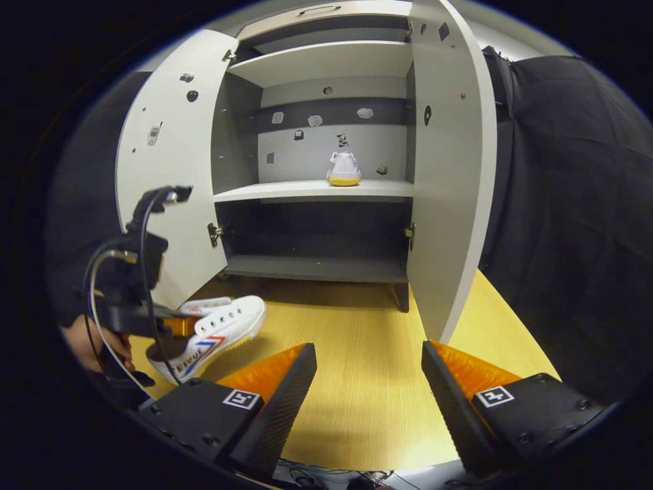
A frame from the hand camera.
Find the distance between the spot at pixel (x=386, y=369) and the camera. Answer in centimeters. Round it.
34 centimeters
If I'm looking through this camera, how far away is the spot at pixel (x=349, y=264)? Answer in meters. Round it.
0.52 meters
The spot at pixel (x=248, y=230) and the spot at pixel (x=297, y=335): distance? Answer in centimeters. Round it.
40 centimeters
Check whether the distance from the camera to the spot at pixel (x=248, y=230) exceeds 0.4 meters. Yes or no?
yes
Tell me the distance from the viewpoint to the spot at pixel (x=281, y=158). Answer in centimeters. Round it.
68 centimeters
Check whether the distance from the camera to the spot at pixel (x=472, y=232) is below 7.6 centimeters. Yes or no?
no
